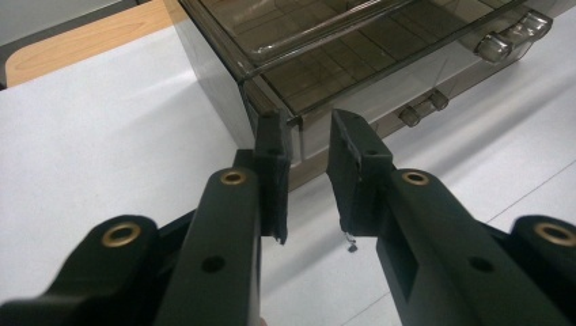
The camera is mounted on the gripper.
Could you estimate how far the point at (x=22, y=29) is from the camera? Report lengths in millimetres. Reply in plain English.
From the viewpoint of this photo, the point at (x=22, y=29) is 1150 millimetres away.

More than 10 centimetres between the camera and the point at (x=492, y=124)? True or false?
True

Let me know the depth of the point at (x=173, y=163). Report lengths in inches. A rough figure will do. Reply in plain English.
In camera coordinates, the point at (x=173, y=163) has a depth of 8 inches.

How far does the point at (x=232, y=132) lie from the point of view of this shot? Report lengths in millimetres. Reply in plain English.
The distance between the lens and the point at (x=232, y=132) is 197 millimetres.

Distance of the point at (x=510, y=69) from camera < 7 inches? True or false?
False

